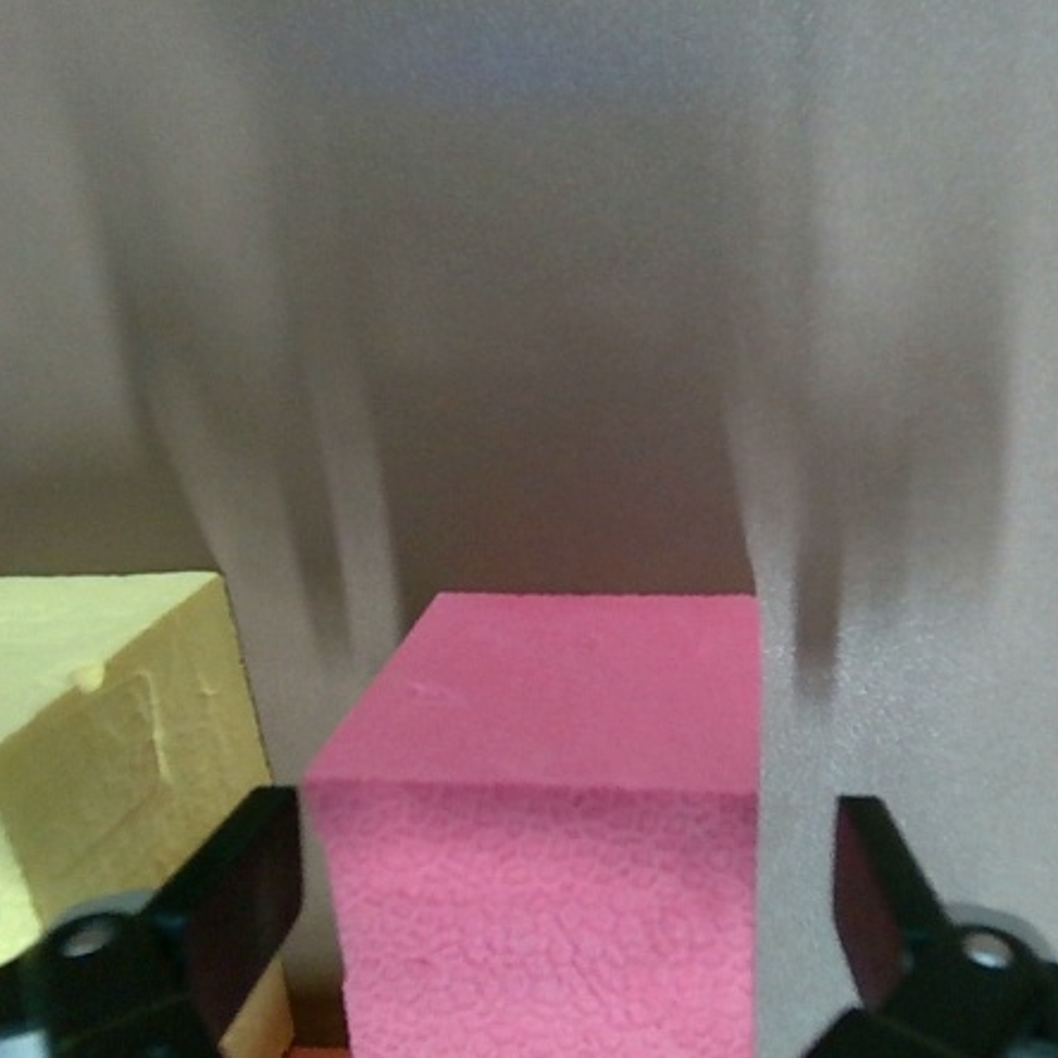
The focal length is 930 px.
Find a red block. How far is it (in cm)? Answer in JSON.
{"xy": [551, 870], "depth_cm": 11.8}
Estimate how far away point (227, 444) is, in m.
0.171
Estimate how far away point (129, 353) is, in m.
0.168
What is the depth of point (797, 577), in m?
0.167
